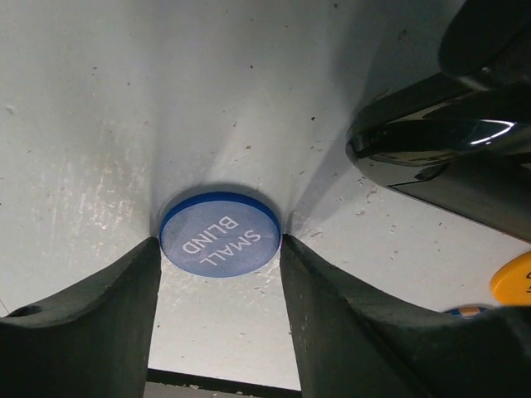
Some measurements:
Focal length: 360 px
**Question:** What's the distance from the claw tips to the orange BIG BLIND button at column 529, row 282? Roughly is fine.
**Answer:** ~15 cm

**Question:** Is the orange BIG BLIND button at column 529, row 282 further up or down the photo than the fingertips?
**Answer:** down

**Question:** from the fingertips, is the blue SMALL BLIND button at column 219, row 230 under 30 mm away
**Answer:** yes

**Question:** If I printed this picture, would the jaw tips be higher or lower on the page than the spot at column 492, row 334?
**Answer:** higher

